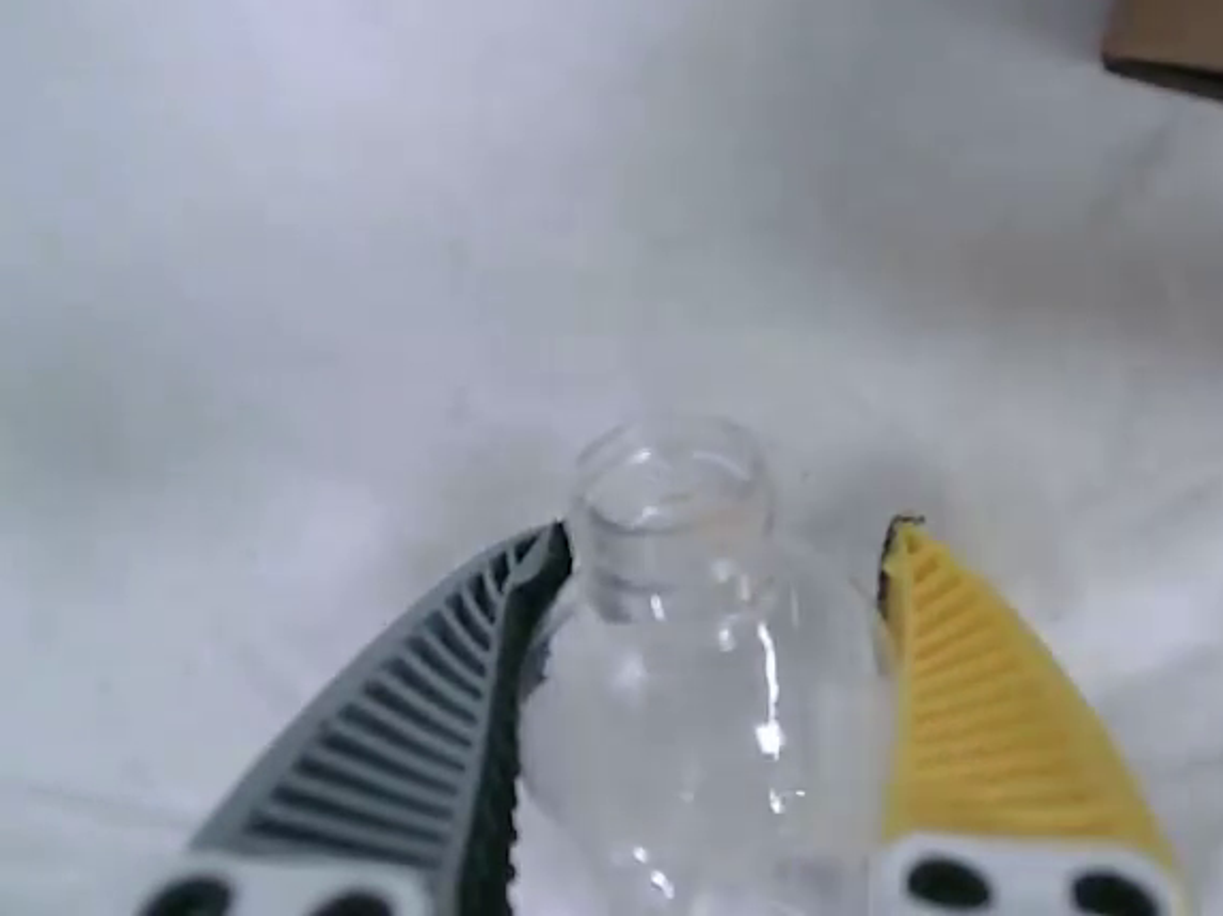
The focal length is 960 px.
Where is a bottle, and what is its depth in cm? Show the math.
Pixel: (707, 692)
Edge pixels: (526, 667), (891, 667)
Span in pixels = 891 - 526 = 365 px
True span ~ 5.0 cm
Depth = focal length * true span / span in pixels = 960 * 5.0 / 365 = 13.2 cm
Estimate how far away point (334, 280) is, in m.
0.134
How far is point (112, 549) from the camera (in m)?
0.151
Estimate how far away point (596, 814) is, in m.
0.127
